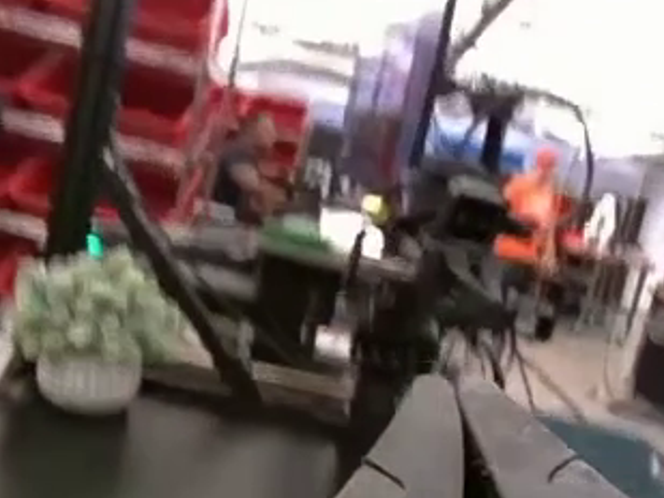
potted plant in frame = Yes.
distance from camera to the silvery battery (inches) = Silvery battery not visible.
